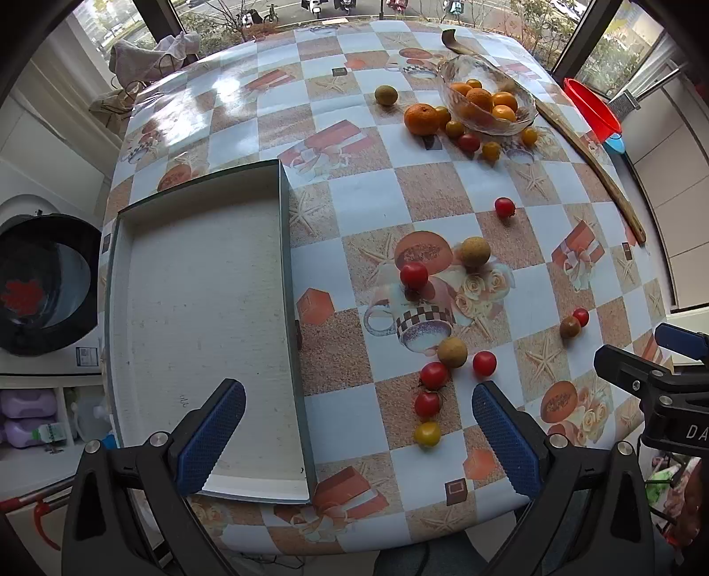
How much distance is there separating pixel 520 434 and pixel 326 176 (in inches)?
10.16

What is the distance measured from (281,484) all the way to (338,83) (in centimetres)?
45.2

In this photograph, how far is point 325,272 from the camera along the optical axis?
232 mm

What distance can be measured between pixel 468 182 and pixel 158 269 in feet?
1.102

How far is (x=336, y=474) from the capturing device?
0.204 metres

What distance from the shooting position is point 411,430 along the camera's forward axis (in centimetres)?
21.1

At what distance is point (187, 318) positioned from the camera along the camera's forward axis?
22.3 centimetres

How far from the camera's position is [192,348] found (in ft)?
0.715

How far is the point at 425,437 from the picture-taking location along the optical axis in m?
0.193

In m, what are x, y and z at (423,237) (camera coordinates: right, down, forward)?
(0.060, -0.059, 0.236)

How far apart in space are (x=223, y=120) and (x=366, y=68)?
20.7cm

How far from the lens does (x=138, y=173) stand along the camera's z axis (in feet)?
0.849

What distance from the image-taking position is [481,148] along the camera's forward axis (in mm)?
253

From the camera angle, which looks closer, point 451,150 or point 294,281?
point 294,281

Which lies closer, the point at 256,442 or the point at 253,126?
the point at 256,442

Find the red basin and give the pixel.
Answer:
(592, 113)

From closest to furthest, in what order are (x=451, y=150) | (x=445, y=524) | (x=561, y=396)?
1. (x=445, y=524)
2. (x=561, y=396)
3. (x=451, y=150)

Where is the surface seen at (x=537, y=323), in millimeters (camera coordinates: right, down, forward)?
(174, 20, 222)
